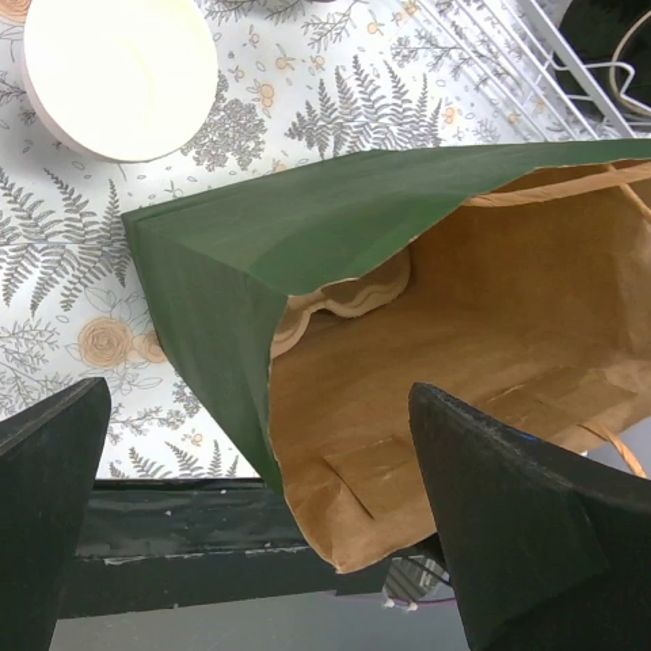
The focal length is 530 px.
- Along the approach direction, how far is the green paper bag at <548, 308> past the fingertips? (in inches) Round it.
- 5 in
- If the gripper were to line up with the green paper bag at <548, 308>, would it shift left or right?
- Right
